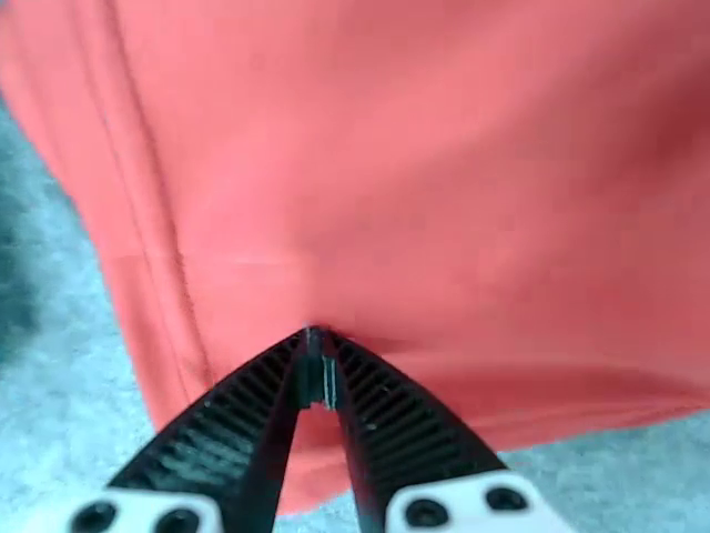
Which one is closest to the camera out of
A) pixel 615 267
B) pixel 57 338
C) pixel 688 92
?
pixel 688 92

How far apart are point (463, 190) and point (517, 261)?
0.080 ft

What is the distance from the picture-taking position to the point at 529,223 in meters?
0.123

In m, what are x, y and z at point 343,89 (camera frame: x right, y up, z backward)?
(0.000, 0.037, -0.110)

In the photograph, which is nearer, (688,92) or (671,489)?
(688,92)

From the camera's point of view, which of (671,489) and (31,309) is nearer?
(31,309)

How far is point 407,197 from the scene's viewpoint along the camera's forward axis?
121 mm

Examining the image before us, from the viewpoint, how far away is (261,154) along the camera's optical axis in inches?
4.64

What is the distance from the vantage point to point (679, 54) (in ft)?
0.339

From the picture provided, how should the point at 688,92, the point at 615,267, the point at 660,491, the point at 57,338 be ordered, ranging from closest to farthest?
the point at 688,92 → the point at 615,267 → the point at 57,338 → the point at 660,491

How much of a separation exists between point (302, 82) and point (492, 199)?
5.2 centimetres

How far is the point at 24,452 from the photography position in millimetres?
179

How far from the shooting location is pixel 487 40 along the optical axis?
0.103m

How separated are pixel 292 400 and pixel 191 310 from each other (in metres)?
0.046

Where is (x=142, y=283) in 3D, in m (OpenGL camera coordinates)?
(-0.054, -0.006, -0.138)

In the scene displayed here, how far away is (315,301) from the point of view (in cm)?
13.6

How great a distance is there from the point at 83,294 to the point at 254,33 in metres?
0.088

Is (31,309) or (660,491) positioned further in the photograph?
(660,491)

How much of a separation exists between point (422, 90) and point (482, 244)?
0.041 meters

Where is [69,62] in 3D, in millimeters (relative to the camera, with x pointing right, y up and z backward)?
(-58, 42, -108)

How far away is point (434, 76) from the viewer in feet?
0.353

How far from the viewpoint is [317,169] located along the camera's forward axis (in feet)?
0.389
